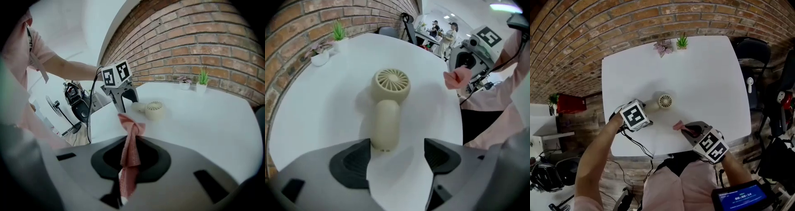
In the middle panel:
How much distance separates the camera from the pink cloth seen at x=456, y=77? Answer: About 10.6 centimetres
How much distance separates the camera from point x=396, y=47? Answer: About 25.9 centimetres
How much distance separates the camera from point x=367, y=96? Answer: About 13.2 centimetres
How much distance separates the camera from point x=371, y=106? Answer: About 12.4 centimetres
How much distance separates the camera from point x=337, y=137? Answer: About 8.5 centimetres
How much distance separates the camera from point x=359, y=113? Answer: About 11.3 centimetres
